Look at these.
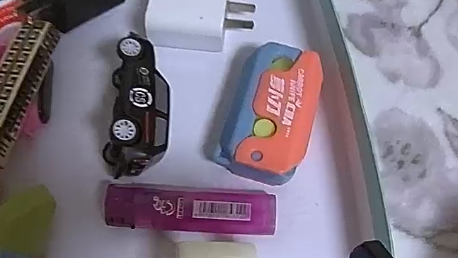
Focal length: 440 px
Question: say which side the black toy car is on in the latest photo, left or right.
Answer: Left

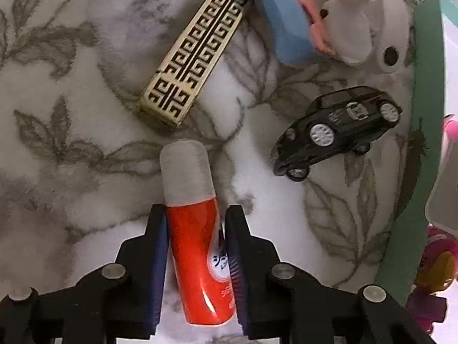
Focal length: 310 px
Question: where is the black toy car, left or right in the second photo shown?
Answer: Right

